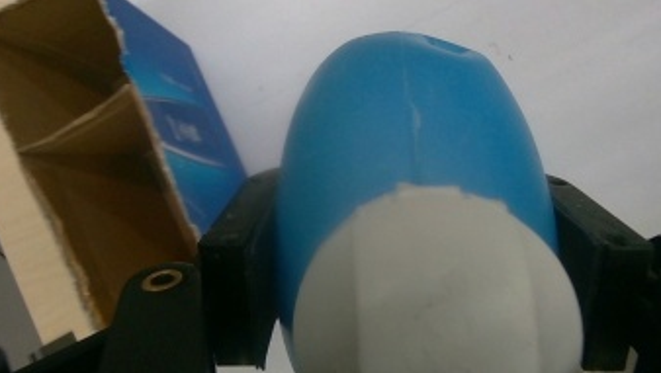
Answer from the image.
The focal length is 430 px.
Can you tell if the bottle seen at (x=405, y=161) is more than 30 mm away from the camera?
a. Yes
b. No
a. Yes
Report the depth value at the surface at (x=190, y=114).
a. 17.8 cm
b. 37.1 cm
b. 37.1 cm
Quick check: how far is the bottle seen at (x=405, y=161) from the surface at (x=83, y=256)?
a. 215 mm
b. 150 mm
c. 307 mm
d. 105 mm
c. 307 mm
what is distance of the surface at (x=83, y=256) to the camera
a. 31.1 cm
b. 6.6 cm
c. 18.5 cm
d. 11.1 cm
a. 31.1 cm
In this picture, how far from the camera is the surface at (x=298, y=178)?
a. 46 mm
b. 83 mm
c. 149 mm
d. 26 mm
b. 83 mm
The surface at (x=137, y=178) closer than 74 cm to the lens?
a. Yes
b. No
a. Yes
